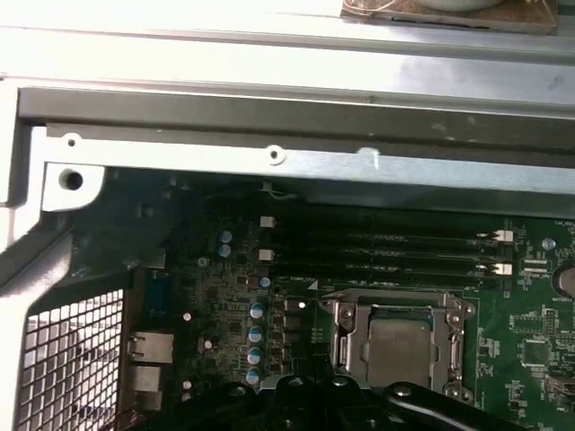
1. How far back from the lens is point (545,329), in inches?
9.2 in
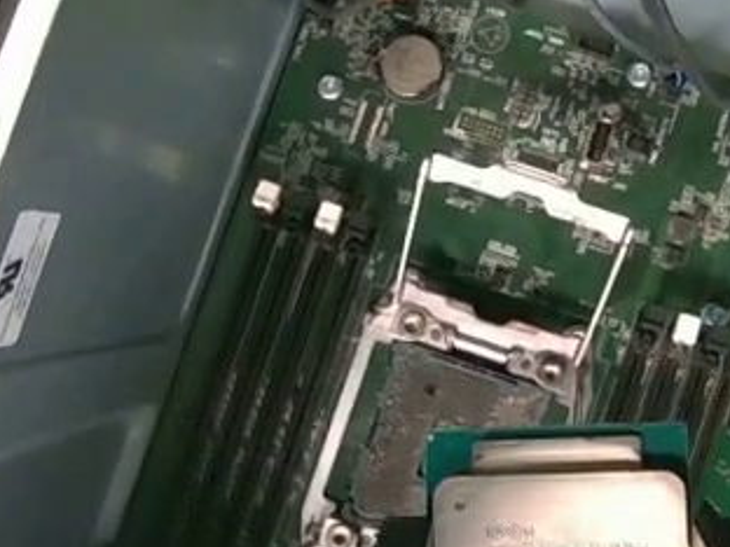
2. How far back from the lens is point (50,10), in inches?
6.4 in
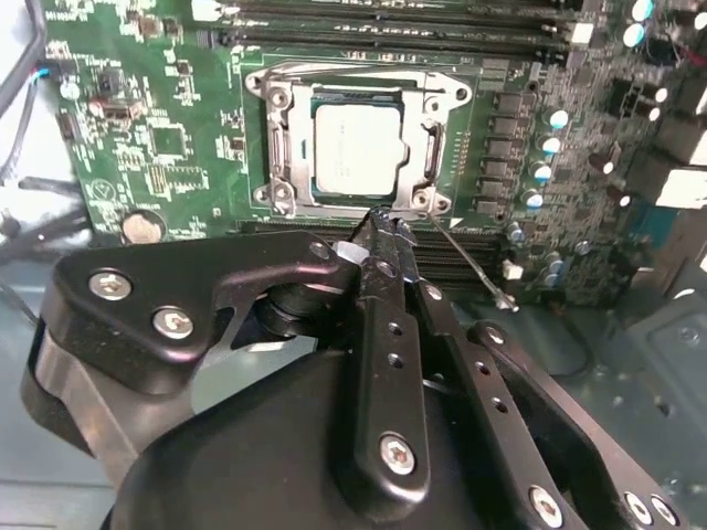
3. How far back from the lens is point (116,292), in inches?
2.7 in
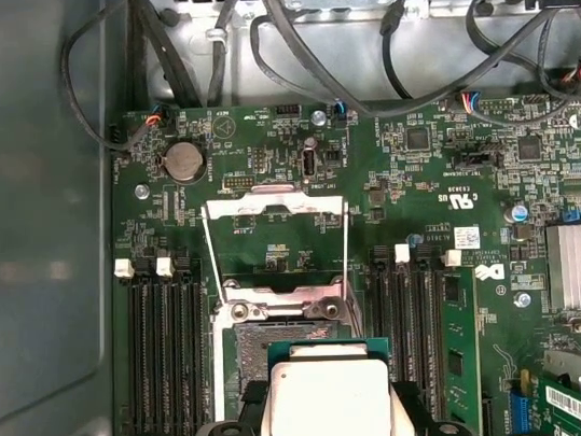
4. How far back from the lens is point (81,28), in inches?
8.0 in
